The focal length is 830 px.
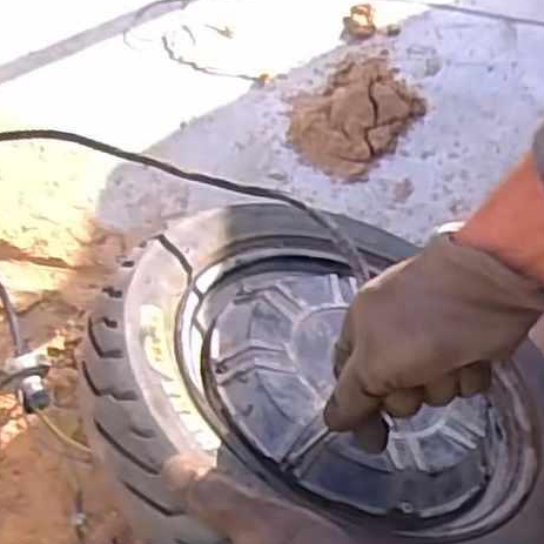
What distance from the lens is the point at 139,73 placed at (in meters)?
0.938

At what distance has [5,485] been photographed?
68.5cm

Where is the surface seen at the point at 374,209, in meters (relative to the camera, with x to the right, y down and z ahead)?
(0.100, -0.058, 0.819)

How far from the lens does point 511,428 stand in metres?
0.592

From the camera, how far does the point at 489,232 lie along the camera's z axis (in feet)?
1.240

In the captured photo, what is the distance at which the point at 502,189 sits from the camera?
14.83 inches

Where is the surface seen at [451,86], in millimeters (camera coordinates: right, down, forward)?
(190, -191, 899)

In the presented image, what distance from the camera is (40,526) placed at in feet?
2.192

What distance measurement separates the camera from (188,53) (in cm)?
95.7

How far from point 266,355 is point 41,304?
0.326 metres

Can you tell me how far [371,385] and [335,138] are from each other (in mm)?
462

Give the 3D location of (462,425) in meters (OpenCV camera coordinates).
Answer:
(0.129, 0.103, 0.543)

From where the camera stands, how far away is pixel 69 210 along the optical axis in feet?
2.767

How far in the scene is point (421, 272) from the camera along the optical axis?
395mm

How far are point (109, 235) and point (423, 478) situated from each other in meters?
0.439
